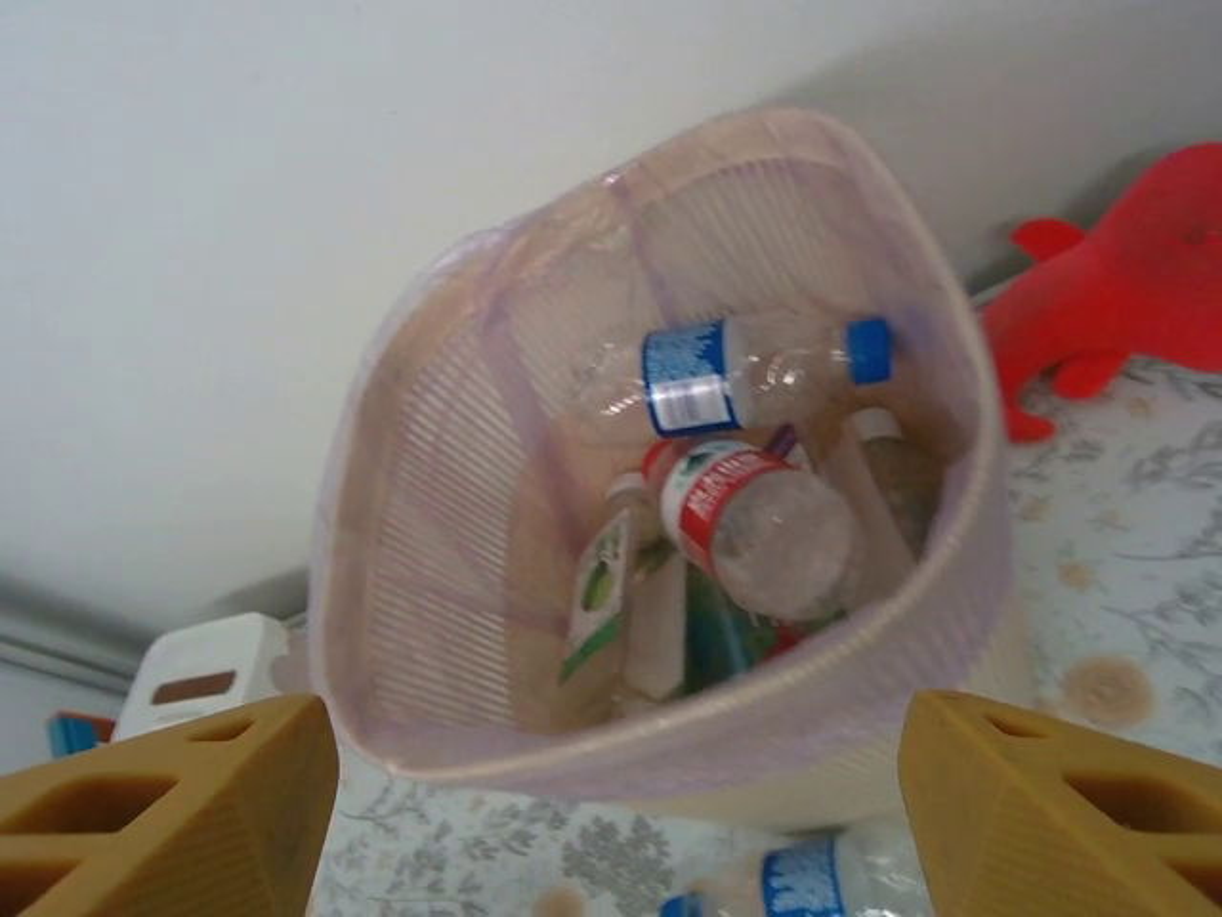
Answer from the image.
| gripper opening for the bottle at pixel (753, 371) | 53 millimeters. |
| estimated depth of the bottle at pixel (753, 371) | 354 millimeters. |
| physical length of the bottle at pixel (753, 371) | 156 millimeters. |
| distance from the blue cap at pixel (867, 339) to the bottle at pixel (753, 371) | 55 millimeters. |
